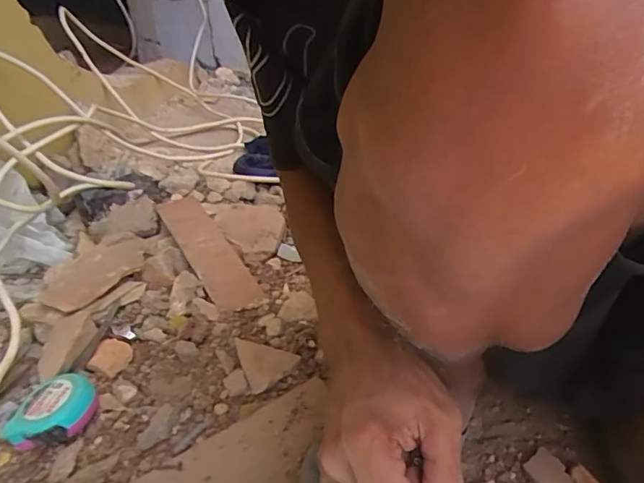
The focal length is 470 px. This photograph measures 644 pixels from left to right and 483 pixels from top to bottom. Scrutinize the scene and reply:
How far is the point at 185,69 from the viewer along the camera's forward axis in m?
1.192

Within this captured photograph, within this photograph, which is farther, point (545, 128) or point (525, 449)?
point (525, 449)

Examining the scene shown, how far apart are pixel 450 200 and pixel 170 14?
150.7cm

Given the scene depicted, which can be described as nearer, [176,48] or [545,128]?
[545,128]

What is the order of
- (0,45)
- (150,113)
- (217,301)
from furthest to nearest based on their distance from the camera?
(150,113) > (0,45) > (217,301)

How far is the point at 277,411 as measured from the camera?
473 mm

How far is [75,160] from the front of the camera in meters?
0.809

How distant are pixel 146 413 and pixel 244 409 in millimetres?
94

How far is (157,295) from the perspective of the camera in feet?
2.059

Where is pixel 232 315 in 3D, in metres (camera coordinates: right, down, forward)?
(-0.110, 0.092, 0.600)

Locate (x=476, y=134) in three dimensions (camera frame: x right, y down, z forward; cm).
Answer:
(3.4, -2.4, 10.2)

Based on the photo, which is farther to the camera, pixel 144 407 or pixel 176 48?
pixel 176 48

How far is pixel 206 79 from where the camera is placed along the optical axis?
4.154 feet

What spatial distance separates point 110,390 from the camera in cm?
50.1

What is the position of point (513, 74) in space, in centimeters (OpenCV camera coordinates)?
(3.9, -3.4, 9.3)

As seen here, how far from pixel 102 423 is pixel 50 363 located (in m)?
0.102

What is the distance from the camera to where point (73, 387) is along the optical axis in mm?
461

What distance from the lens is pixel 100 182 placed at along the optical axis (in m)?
0.703

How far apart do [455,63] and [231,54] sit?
1.386 meters

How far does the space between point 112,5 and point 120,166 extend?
0.658m

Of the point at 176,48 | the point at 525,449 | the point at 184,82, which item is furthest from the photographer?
the point at 176,48

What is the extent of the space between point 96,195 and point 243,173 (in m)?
0.223

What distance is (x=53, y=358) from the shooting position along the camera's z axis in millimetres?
521
